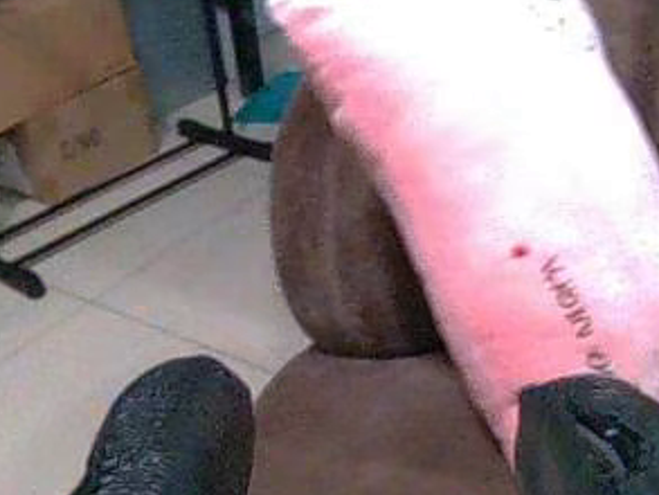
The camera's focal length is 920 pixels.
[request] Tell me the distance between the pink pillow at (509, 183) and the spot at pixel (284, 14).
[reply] 186mm.
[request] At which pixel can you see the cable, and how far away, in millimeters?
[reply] Not in the image.
